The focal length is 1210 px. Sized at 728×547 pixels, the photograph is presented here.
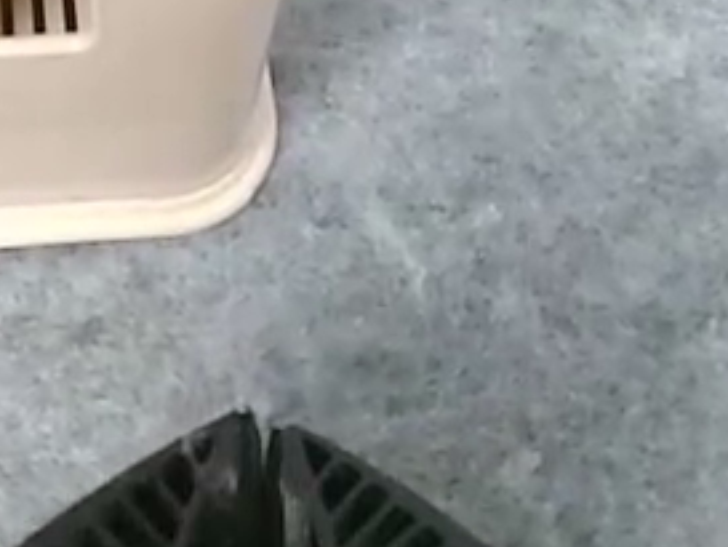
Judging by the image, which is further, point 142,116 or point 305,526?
point 142,116

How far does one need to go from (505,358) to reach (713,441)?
0.03 m

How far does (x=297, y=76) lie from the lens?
0.630 ft

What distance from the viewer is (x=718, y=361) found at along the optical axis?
187 mm

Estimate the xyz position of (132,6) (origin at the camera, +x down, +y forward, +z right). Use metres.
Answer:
(-0.028, 0.125, -0.024)

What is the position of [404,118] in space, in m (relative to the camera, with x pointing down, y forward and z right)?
(-0.025, 0.192, 0.006)

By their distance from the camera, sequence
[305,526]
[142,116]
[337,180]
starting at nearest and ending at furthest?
[305,526] < [142,116] < [337,180]

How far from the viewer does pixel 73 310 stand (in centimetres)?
17.5

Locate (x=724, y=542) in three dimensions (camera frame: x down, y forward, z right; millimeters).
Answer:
(39, 178, 52)

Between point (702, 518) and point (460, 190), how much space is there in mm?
60

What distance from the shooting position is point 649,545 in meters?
0.18

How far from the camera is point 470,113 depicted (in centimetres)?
19.4

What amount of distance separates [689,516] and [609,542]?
1.3 cm

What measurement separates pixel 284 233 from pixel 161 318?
2.3 cm

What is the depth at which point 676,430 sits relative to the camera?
7.18 inches

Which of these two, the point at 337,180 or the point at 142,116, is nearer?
the point at 142,116

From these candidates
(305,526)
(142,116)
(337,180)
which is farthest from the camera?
(337,180)

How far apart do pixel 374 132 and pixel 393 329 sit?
1.28 inches

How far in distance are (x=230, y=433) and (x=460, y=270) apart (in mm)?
66

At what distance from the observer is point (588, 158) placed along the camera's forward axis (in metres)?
0.20

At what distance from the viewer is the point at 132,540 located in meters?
0.11

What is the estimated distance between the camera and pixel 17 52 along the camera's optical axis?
13.1 centimetres
